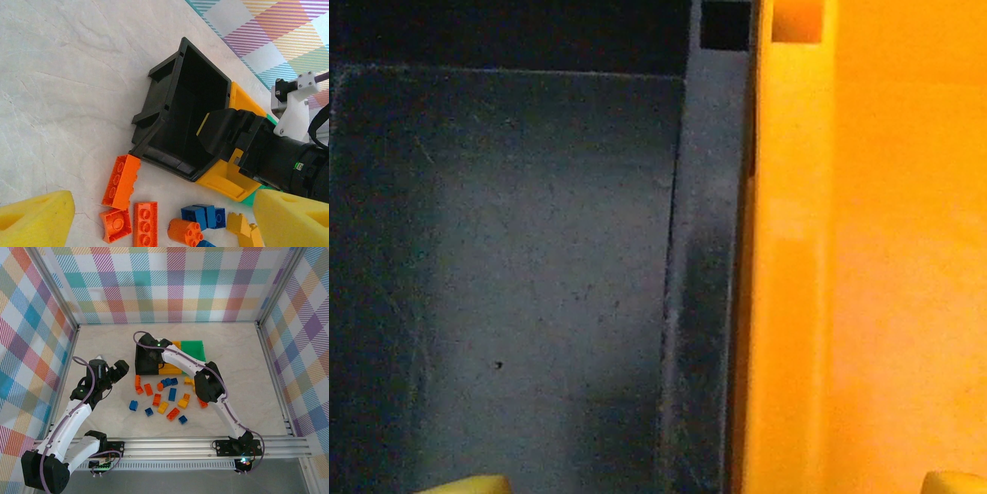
Depth check: is the spot at (643, 175) in front of the spot at (783, 243) from the camera's point of view?
(A) Yes
(B) No
Answer: B
Between the spot at (397, 86) and the yellow-orange bin at (985, 297), what's closest to the camera?
(A) the spot at (397, 86)
(B) the yellow-orange bin at (985, 297)
Answer: B
does the camera sit more than 0.12 meters from the spot at (333, 387)
(A) Yes
(B) No
Answer: A
Tell me the distance between the yellow-orange bin at (985, 297) and the spot at (333, 387).
(A) 0.044 meters
(B) 0.334 meters
(C) 0.087 meters
(D) 0.170 meters
Answer: D
I'm checking: the spot at (918, 243) further than 0.09 meters from the camera?
(A) No
(B) Yes
Answer: B
the camera and the spot at (398, 139) more than 0.41 meters apart?
(A) No
(B) Yes
Answer: A
